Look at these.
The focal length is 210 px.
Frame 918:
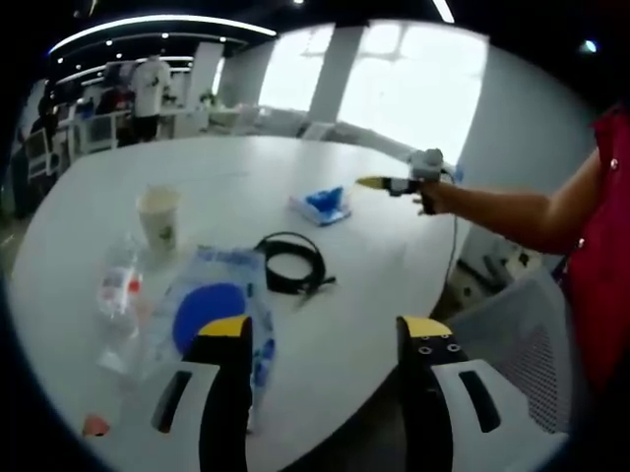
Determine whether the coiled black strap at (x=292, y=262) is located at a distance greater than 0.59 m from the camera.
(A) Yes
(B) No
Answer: B
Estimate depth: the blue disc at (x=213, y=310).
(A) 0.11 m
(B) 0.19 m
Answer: B
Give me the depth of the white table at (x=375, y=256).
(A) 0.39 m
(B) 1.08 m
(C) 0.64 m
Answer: A
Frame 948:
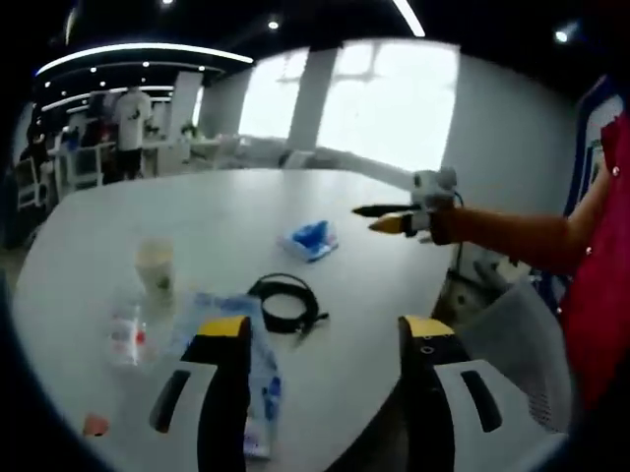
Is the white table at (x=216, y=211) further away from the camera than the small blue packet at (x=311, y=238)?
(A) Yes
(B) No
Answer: A
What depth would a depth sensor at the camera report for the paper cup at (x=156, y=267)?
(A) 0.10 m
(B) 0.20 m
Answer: B
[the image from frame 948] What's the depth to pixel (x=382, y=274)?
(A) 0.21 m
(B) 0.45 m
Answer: B
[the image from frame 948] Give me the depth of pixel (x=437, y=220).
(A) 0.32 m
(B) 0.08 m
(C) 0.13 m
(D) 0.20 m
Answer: A
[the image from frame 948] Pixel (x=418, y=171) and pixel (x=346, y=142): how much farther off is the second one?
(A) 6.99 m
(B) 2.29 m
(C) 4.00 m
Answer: B
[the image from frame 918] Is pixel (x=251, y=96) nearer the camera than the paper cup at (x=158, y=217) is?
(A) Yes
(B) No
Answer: B
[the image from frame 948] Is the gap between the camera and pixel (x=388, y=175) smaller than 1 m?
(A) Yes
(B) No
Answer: B
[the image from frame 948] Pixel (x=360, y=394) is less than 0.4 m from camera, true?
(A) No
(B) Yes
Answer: B
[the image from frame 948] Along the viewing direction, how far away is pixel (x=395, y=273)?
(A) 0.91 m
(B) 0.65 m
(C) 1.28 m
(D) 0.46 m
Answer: D
